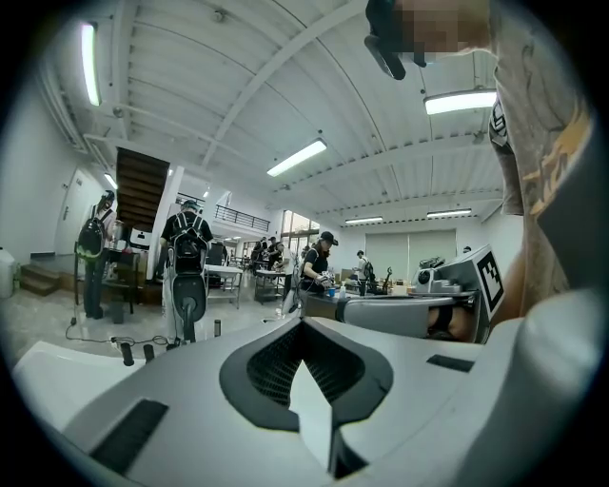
What's the spatial distance between pixel (294, 180) and pixel (407, 203) in cm?
285 cm
What's the spatial distance between pixel (265, 130) and pixel (216, 313) in cm?
304 cm
What's the spatial distance between pixel (291, 139) and pixel (364, 212) in cm?
294 cm
Determine whether pixel (364, 212) is positioned farther from the camera than pixel (265, 130). Answer yes or no.
yes
Please report the distance between the lens and pixel (248, 136). I need it in cm.
185 cm
Measured from the camera, is pixel (407, 203) farther than pixel (291, 139)? Answer yes or no.
yes
By how much does the camera's distance to pixel (294, 180) exceed its distance to pixel (216, 313) in cm?
92 cm
